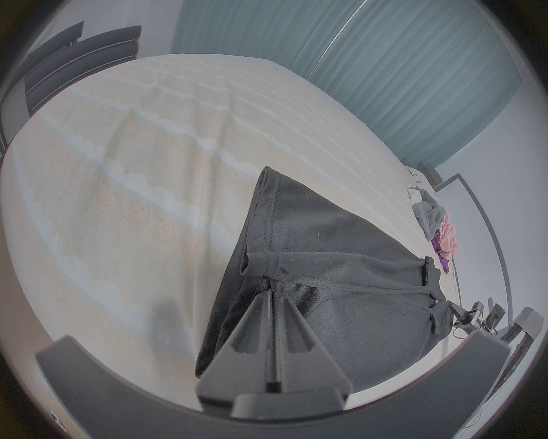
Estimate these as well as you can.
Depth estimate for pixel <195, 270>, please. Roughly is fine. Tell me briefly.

Roughly 8 centimetres.

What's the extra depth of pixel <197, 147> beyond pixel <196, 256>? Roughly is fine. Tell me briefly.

Looks like 4 centimetres.

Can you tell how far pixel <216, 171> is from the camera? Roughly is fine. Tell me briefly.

13 centimetres from the camera.

